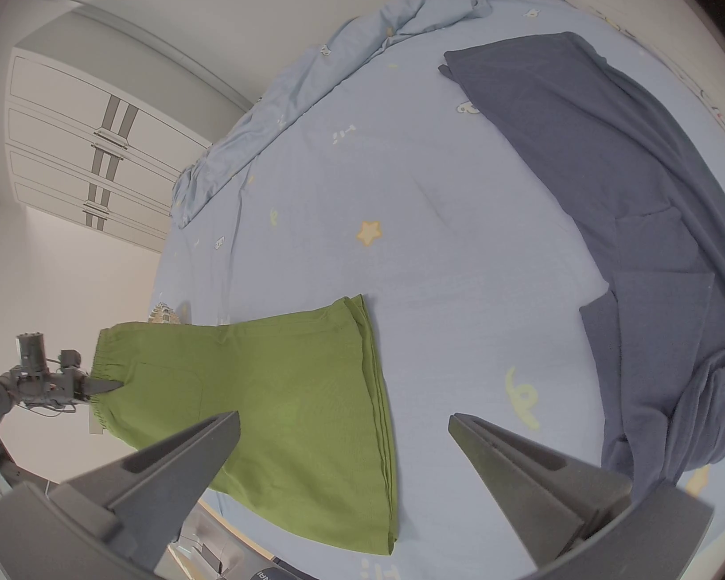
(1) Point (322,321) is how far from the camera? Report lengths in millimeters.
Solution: Looks like 266 mm.
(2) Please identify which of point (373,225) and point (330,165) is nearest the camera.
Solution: Point (373,225) is closer.
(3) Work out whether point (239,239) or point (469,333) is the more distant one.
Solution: The more distant is point (239,239).
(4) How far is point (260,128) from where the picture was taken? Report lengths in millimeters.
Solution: Its depth is about 569 mm.
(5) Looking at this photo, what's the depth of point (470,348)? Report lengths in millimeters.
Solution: I'd say 187 mm.
